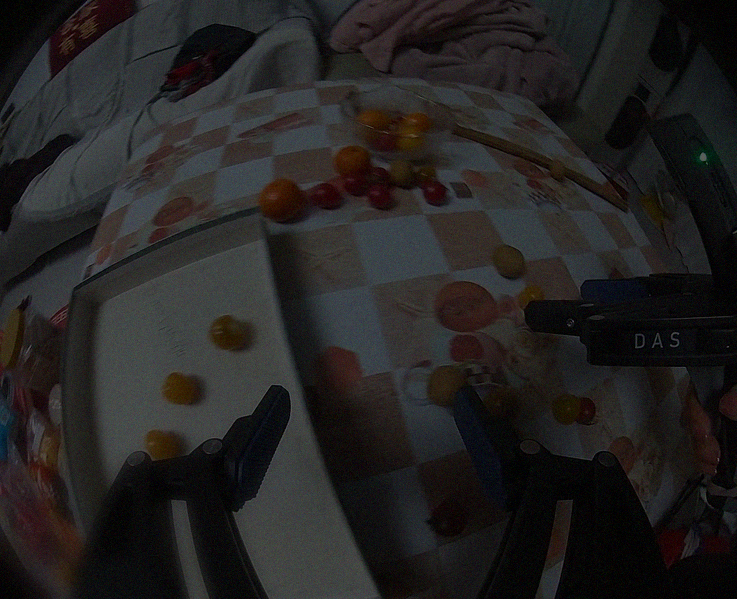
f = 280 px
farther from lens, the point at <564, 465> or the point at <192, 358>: The point at <192, 358>.
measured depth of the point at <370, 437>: 0.16 m.
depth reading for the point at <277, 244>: 0.22 m.
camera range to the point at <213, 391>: 0.16 m.
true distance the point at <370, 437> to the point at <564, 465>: 0.12 m.
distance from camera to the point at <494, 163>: 0.29 m.
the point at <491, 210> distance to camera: 0.25 m.
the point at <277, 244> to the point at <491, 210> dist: 0.21 m.
